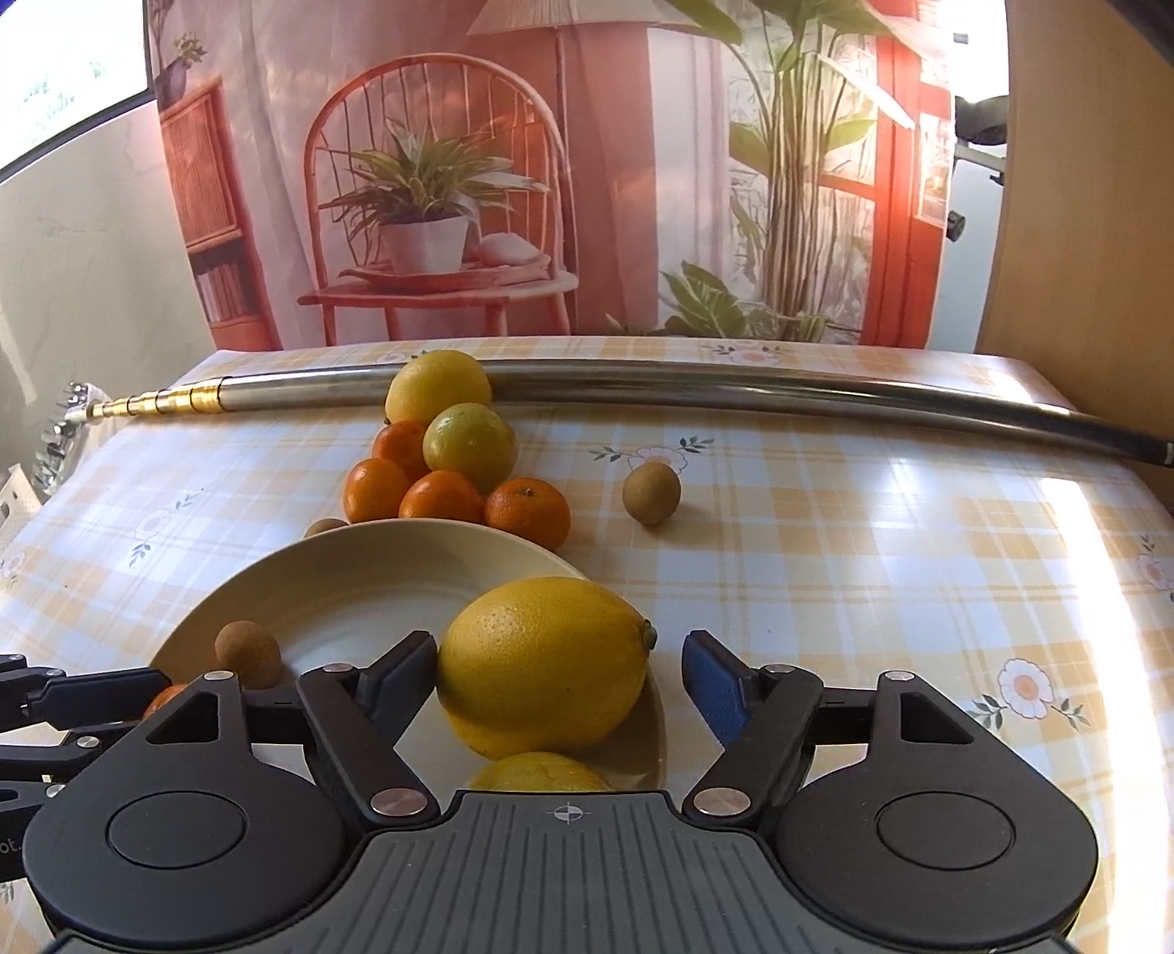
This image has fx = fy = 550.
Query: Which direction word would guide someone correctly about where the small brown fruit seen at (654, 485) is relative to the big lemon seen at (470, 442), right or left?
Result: right
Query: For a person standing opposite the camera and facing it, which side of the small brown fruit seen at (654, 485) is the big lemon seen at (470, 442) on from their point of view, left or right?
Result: right
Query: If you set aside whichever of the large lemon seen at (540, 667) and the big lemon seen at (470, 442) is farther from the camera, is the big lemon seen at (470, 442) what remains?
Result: no
